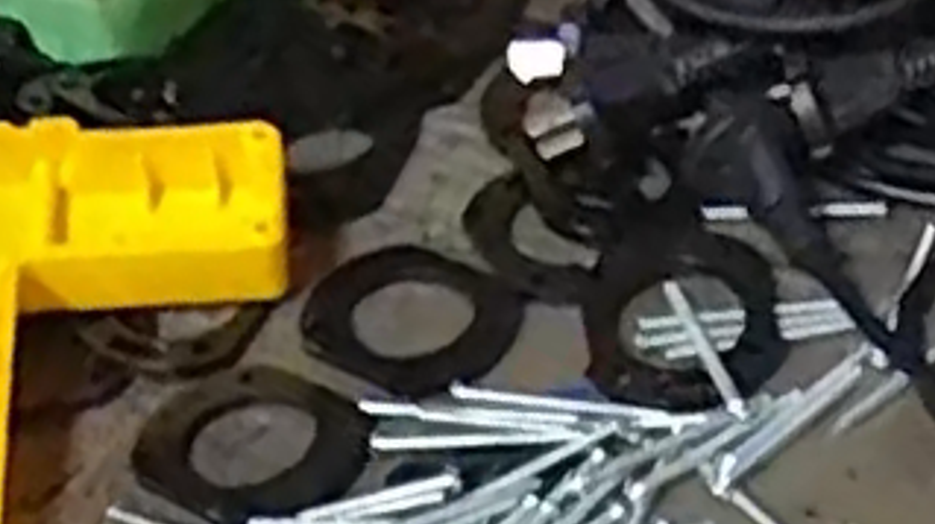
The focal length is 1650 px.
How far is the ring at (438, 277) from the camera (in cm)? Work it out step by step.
Edges: (300, 321), (524, 321)
Real size ≈ 6.1 cm
Size in pixels = 524 - 300 = 224 px
Depth = focal length · real size / size in pixels = 1650 · 6.1 / 224 = 44.9 cm
